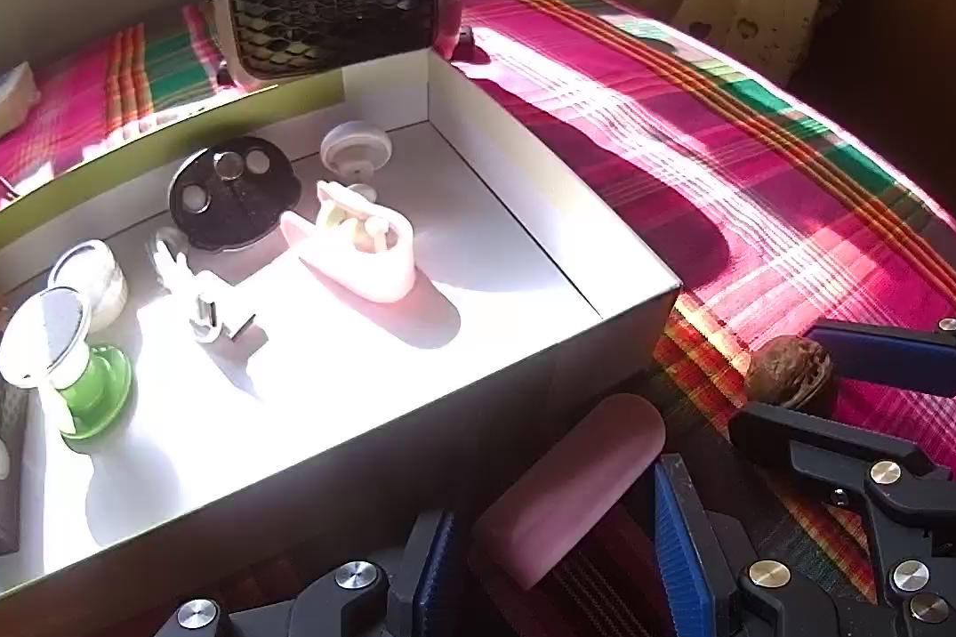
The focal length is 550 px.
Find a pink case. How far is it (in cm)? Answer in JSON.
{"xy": [588, 470], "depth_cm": 11.3}
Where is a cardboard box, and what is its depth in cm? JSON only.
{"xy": [346, 414], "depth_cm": 13.2}
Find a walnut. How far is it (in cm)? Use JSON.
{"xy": [791, 369], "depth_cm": 13.4}
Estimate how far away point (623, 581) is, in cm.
11.8
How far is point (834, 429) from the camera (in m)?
0.117
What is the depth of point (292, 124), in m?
0.176
